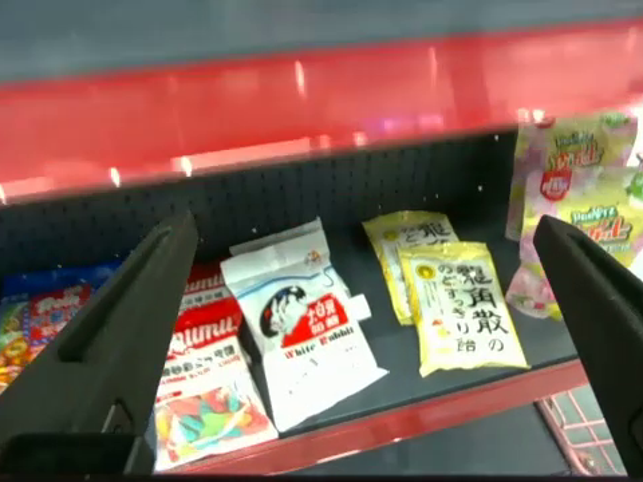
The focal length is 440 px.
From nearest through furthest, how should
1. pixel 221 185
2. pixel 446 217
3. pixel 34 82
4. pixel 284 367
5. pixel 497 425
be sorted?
1. pixel 34 82
2. pixel 284 367
3. pixel 221 185
4. pixel 446 217
5. pixel 497 425

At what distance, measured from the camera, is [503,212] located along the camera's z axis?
0.695 m

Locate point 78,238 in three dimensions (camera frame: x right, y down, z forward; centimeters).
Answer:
(-31.5, -0.2, 57.7)

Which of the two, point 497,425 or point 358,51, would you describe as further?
point 497,425

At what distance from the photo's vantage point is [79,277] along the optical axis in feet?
1.909

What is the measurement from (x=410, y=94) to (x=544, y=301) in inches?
18.15

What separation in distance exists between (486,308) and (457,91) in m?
0.424

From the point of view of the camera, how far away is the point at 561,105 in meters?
0.200

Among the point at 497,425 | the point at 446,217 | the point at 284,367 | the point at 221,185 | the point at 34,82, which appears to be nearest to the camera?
the point at 34,82

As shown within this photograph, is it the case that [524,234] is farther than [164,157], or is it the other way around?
[524,234]

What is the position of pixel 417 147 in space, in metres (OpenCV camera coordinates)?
(0.133, -0.128, 0.608)

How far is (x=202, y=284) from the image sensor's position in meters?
0.583

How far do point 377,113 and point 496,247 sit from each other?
0.518 m

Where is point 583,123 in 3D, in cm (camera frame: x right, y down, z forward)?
(34.9, -15.6, 57.5)

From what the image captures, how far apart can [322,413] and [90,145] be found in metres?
0.402

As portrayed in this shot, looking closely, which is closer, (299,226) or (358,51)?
(358,51)

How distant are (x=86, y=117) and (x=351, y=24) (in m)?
0.112

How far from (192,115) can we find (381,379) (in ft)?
1.373

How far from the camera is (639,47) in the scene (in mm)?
201

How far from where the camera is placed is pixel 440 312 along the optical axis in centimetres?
54.5

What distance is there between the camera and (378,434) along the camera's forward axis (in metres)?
0.497

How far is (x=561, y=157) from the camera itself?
59.3 centimetres

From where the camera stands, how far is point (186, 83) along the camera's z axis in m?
0.172
